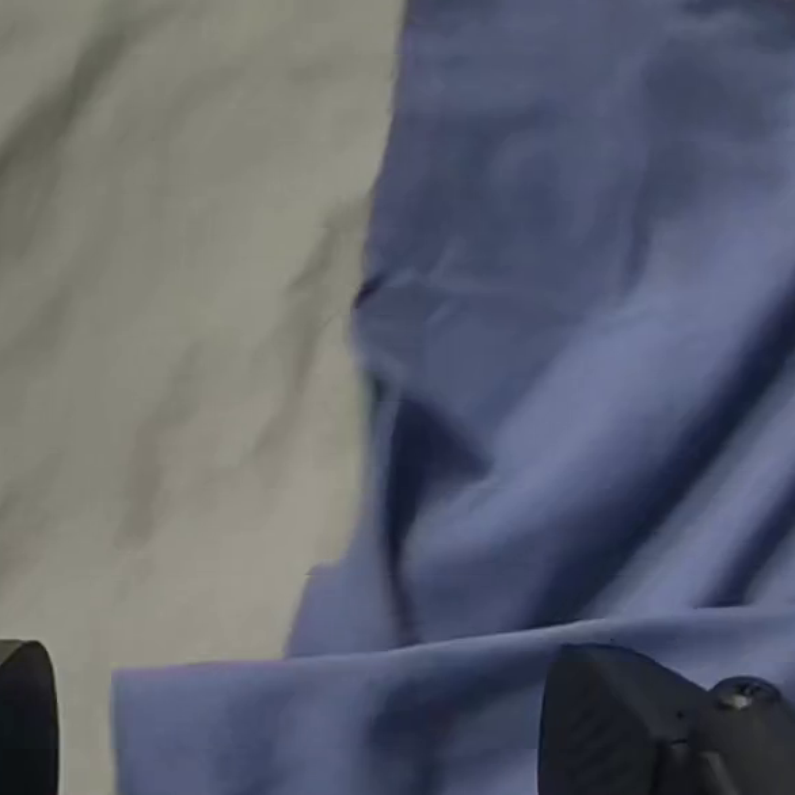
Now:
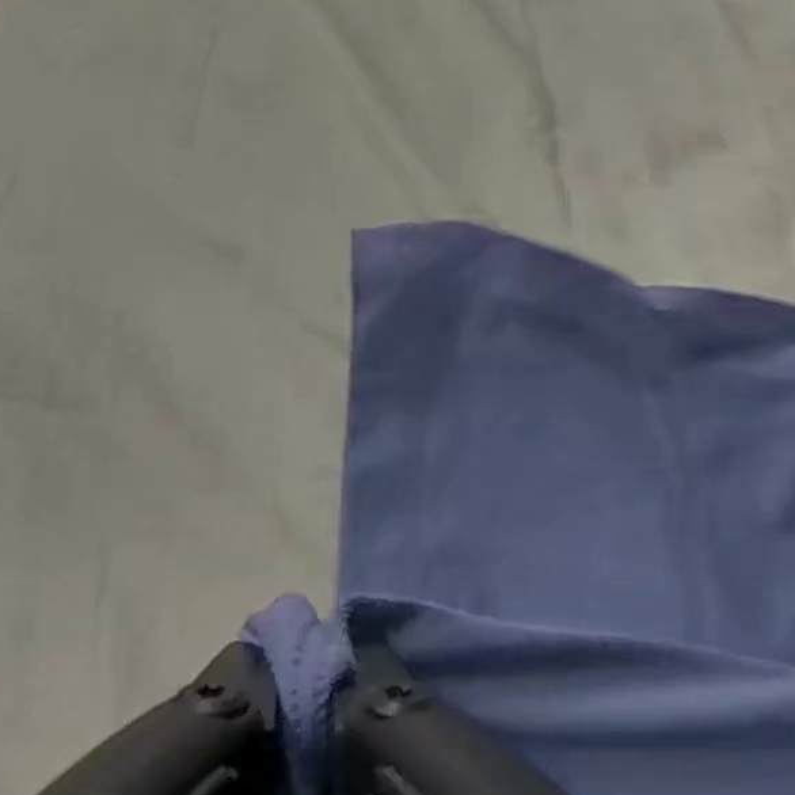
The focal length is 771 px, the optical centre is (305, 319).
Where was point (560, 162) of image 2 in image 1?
out of view
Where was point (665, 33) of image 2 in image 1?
out of view
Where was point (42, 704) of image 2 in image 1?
out of view
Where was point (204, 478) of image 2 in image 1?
out of view
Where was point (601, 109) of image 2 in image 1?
out of view
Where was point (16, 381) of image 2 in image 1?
out of view
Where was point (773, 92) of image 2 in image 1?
out of view
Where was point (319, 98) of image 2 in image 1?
out of view
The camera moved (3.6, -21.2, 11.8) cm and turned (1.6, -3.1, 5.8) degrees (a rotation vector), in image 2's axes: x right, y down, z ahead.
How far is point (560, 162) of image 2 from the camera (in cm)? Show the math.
Same point in image 1: out of view, so can't triangulate
Depth by eye ≈ 27.6 cm
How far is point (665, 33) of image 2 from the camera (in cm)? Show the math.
Same point in image 1: out of view, so can't triangulate
Depth by eye ≈ 34.6 cm
